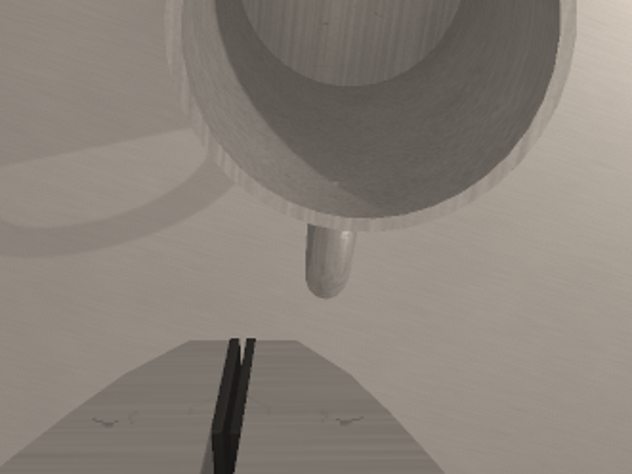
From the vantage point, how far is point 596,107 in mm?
267

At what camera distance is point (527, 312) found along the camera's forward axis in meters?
0.30

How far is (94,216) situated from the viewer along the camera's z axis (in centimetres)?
28.5

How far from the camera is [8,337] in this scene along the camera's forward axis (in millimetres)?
305

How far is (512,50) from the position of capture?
18.1 centimetres

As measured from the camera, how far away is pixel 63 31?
0.26 m
